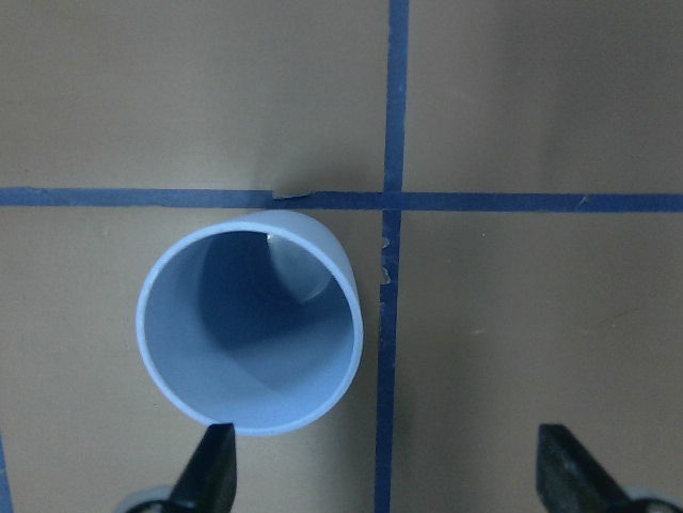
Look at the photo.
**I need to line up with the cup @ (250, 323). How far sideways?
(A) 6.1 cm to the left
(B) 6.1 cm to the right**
(A) 6.1 cm to the left

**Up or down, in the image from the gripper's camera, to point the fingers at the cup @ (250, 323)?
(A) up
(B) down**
(A) up

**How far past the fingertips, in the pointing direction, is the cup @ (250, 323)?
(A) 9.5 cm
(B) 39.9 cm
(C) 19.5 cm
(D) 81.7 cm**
(A) 9.5 cm

